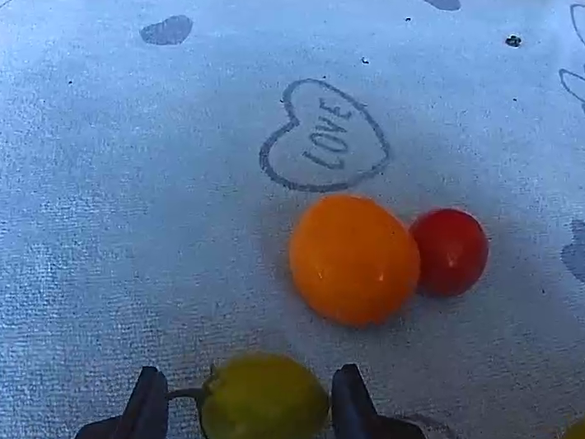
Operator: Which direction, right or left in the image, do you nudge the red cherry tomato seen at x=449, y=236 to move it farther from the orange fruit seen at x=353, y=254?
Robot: right
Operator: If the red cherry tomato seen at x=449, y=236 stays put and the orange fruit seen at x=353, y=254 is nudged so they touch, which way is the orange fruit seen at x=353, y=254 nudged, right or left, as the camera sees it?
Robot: right
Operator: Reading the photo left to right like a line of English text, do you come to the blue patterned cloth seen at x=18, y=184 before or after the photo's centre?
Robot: before
